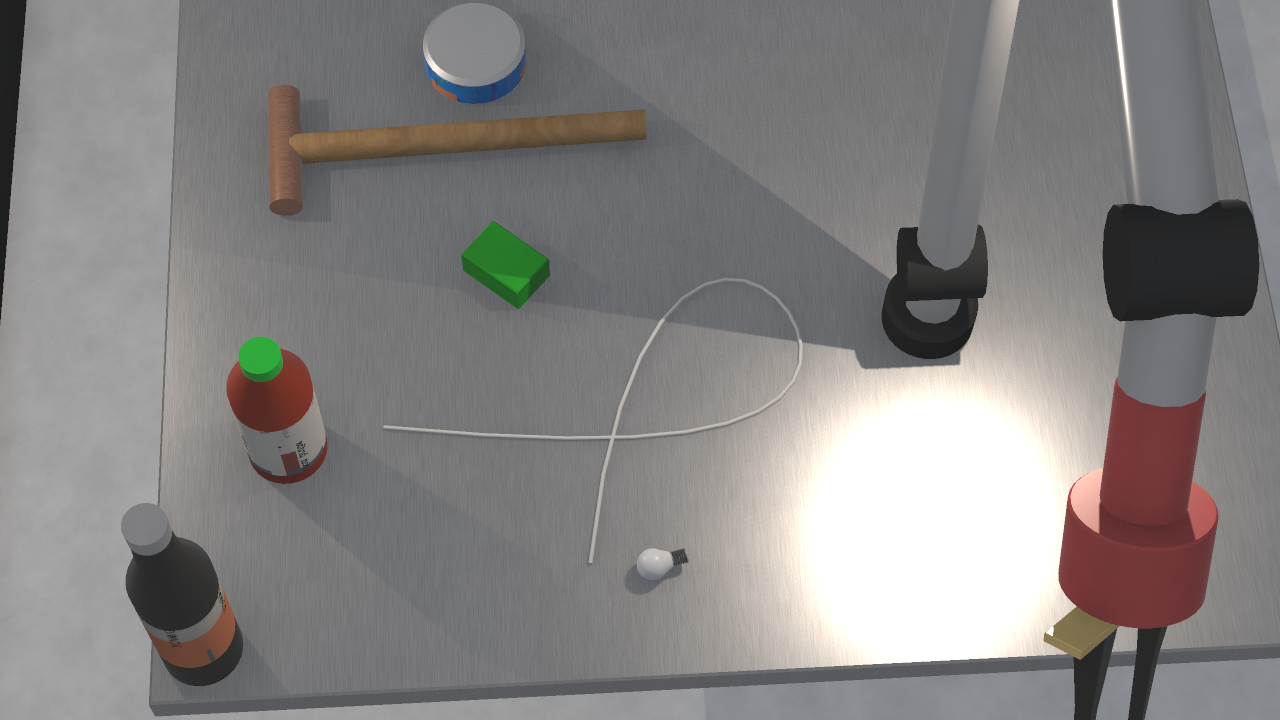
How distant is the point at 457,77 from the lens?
186.4 centimetres

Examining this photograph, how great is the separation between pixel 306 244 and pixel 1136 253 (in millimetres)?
923

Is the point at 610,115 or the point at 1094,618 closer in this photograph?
the point at 1094,618

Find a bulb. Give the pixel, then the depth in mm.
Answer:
(659,562), 1683 mm

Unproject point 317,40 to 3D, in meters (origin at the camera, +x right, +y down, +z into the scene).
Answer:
(-0.273, -0.271, 1.922)

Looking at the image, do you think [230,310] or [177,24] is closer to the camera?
[230,310]

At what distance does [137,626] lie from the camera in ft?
7.855

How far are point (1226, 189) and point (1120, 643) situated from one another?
16.28 inches

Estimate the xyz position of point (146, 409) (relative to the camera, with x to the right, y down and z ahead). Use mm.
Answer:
(-546, 55, 2511)

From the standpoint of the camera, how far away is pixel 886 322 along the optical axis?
70.14 inches

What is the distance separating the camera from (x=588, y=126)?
73.06 inches

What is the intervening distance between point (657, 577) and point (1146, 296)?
2.266ft

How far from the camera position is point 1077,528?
1152 mm

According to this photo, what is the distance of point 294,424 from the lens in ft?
5.429

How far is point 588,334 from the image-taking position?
1795mm

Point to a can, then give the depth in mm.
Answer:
(474, 53), 1875 mm

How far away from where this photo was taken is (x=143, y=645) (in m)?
2.384

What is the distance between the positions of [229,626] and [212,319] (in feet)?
0.952

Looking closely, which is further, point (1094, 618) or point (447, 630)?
point (447, 630)
